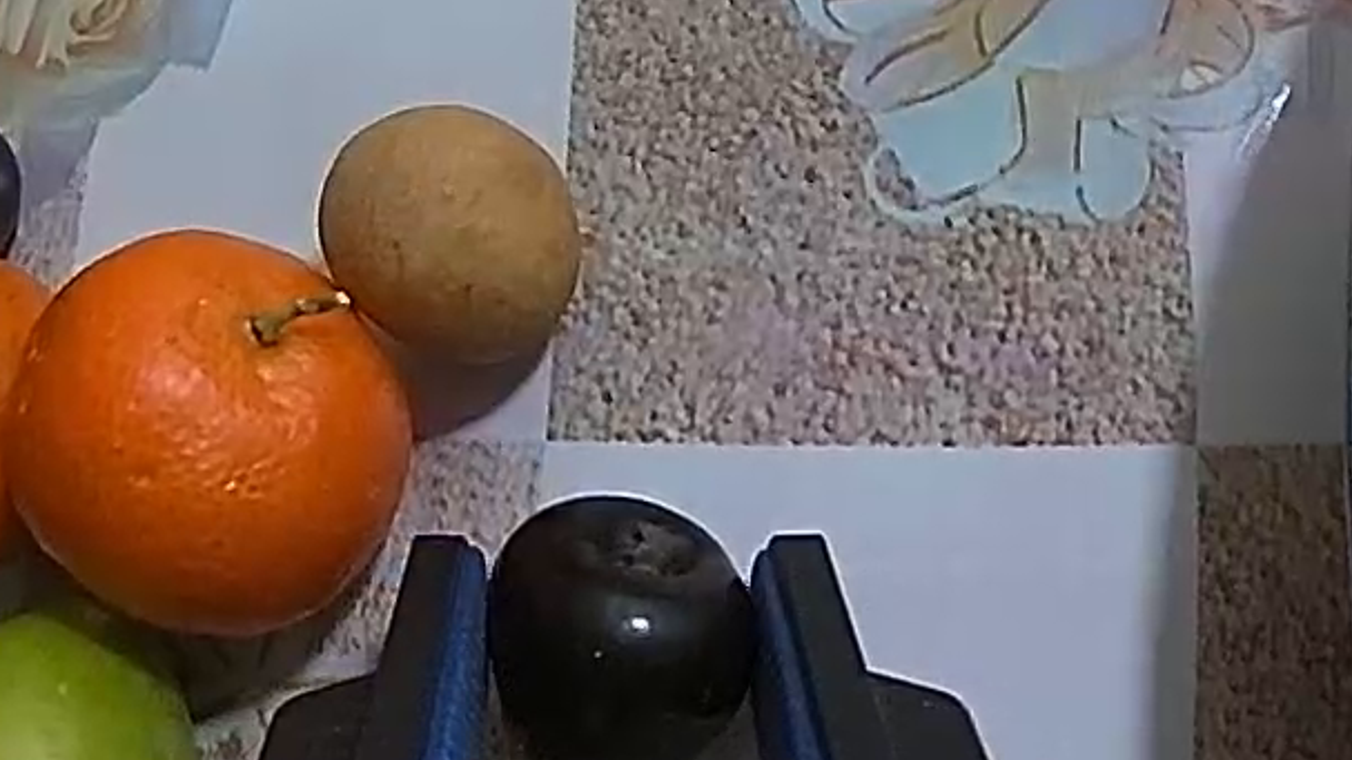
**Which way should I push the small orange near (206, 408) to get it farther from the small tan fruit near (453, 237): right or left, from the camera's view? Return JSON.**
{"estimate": "left"}

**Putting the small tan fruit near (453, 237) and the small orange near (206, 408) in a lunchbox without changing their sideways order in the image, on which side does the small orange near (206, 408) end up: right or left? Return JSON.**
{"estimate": "left"}

